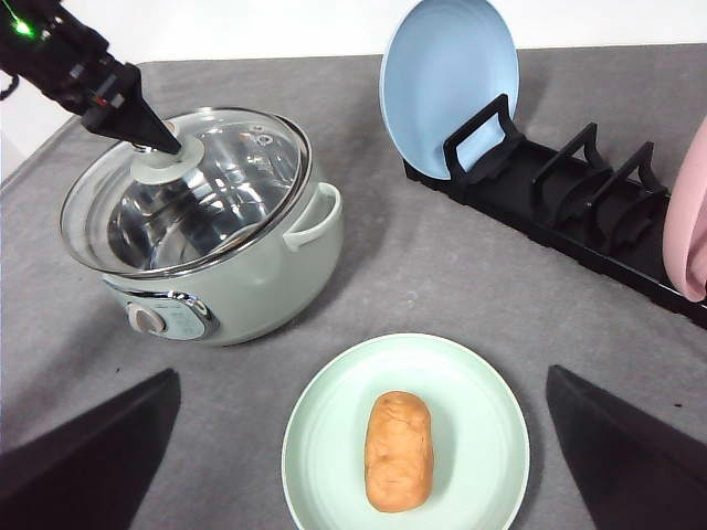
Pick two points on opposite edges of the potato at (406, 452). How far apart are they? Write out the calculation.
Real size: about 5.1 cm
Edge pixels: (365, 452), (432, 452)
Apparent size = 432 - 365 = 67 px
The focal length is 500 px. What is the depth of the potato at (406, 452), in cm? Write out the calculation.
Distance = focal length * real size / apparent size = 500 * 5.1 / 67 = 38.1 cm
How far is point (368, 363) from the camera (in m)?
0.468
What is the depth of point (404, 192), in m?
0.625
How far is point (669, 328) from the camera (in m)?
0.440
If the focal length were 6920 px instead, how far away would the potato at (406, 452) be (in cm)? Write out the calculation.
Distance = focal length * real size / apparent size = 6920 * 5.1 / 67 = 526.7 cm
